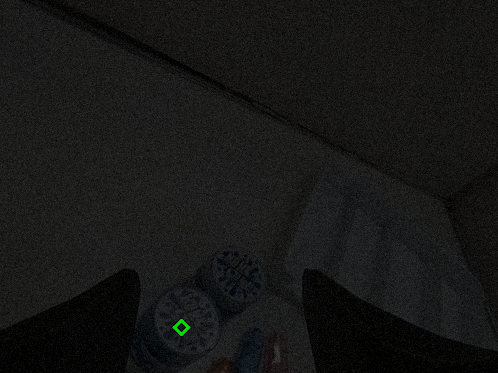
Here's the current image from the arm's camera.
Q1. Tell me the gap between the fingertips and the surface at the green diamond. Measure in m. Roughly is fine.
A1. ~0.17 meters.

